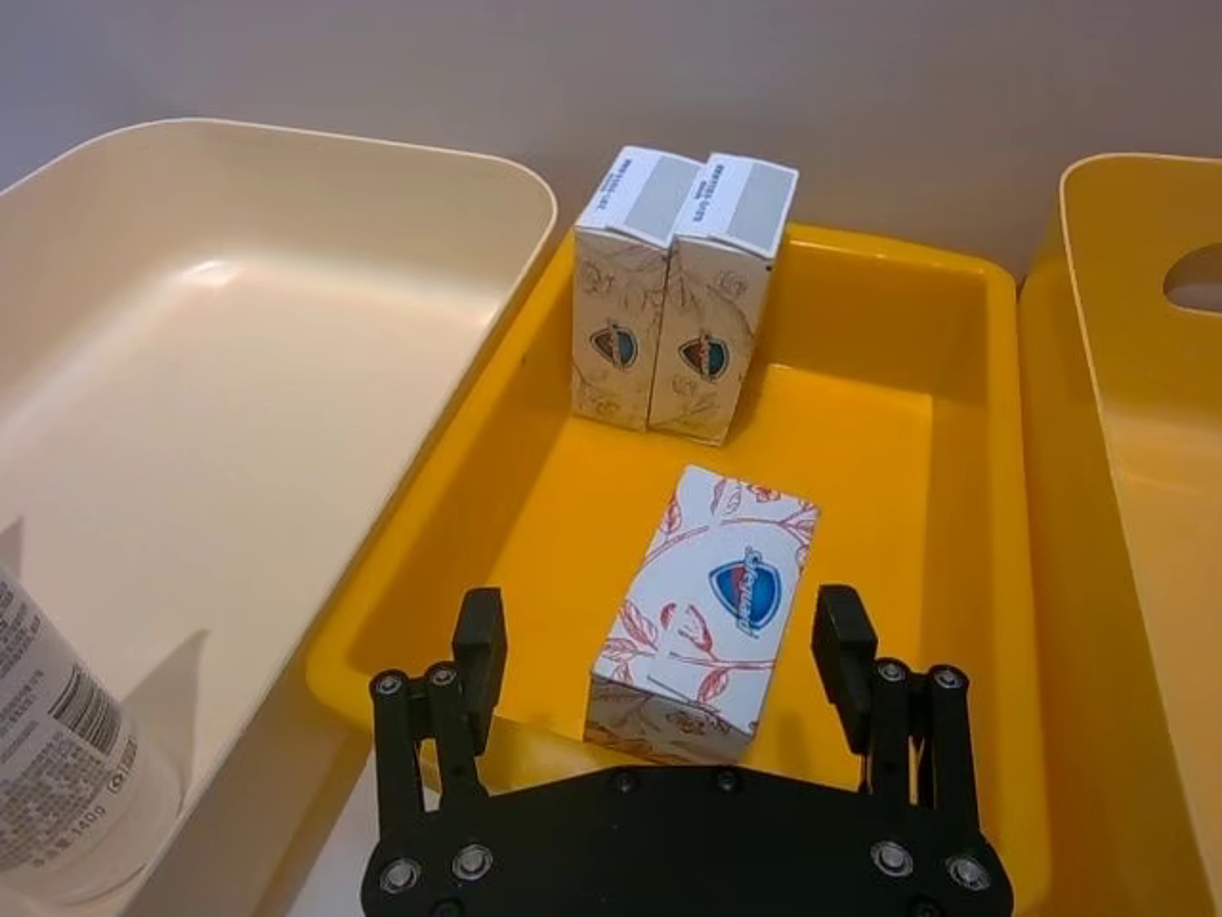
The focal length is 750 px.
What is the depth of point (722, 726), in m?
0.150
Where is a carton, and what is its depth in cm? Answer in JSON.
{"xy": [732, 220], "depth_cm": 25.7}
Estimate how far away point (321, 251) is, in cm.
40.1
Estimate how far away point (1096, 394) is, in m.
0.185
